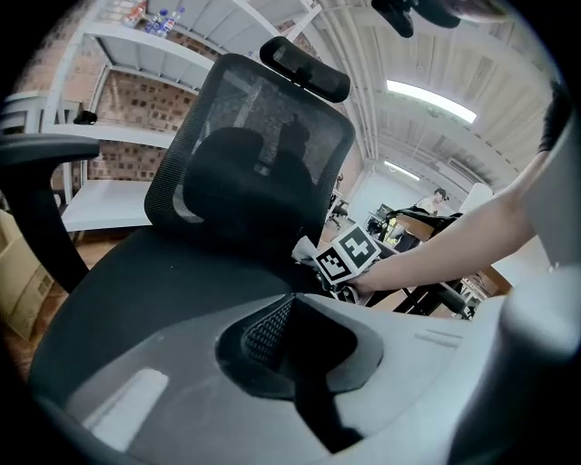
In this picture, how far from the camera is the surface at (289, 109) in cm? Number only.
32.5

How far off is the surface at (339, 142) from whoever took this picture in cm? Number only.
40.5

How much depth separates the surface at (244, 264) from the surface at (369, 180) in cm? Number only.
407.1

Checking: how far is the surface at (248, 271) from my camera right now in cm? Number only.
30.1

Is the surface at (373, 225) farther from the camera than the surface at (358, 218), or is it the other way around?
surface at (358, 218)

